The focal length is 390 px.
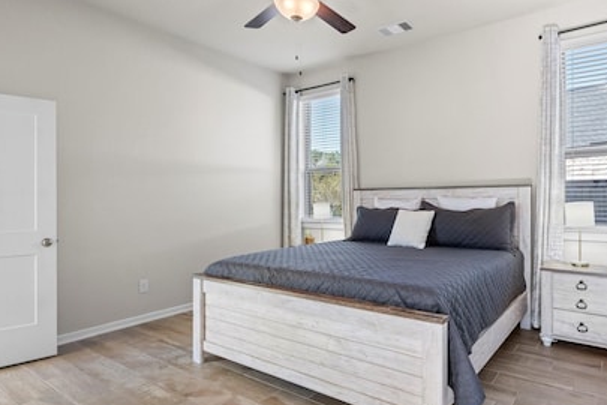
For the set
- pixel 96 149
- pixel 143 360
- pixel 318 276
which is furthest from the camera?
pixel 96 149

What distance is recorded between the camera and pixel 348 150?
4650 mm

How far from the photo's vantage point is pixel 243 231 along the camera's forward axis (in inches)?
196

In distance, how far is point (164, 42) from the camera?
4.20 metres

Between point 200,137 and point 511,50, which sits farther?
point 200,137

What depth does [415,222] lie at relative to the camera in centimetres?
332

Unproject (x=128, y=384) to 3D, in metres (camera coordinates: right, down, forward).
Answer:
(-1.06, 1.14, 2.68)

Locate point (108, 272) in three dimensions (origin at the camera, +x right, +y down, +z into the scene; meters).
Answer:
(-1.70, 0.63, 3.86)

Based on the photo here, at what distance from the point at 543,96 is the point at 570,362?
85.3 inches

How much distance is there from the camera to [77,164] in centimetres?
367

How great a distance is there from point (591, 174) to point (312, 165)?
3.28m

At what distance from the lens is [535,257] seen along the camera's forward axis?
321cm

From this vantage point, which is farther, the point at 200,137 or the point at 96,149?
the point at 200,137

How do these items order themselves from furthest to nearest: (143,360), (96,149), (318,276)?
(96,149), (143,360), (318,276)

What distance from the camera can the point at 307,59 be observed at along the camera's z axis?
4.80 metres

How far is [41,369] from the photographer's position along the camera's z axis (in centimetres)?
305

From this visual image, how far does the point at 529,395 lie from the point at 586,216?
1359 mm

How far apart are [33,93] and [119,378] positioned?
2.31m

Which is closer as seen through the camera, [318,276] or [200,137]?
[318,276]

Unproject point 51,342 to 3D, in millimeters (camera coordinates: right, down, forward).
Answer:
(-1839, 1050, 3291)

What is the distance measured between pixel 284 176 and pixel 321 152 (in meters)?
0.63

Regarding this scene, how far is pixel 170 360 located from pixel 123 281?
1215 mm

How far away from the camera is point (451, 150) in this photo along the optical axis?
151 inches
